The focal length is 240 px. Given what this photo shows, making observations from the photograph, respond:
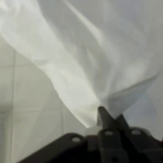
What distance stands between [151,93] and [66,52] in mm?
377

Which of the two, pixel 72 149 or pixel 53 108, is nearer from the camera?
pixel 72 149

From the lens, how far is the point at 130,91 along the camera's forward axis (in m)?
0.163

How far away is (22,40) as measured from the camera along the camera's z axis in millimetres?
193

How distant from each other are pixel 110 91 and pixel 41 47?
65 millimetres

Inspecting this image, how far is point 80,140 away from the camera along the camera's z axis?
11.7cm

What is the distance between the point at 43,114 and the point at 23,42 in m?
0.335

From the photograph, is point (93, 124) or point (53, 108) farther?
point (53, 108)

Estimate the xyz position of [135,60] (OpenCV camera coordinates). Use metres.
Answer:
(0.037, -0.014, 0.168)

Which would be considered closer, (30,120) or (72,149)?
(72,149)

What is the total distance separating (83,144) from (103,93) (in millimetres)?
54

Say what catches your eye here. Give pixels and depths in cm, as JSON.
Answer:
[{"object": "napkin", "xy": [83, 56], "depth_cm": 17.2}]

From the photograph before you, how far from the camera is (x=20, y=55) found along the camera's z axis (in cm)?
57.4

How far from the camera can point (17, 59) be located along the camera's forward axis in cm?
57.0

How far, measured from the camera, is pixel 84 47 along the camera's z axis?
0.572ft

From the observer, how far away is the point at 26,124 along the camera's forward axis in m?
0.506

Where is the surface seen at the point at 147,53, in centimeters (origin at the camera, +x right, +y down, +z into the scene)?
(4.6, -1.9, 16.9)

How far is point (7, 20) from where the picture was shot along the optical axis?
0.642 feet
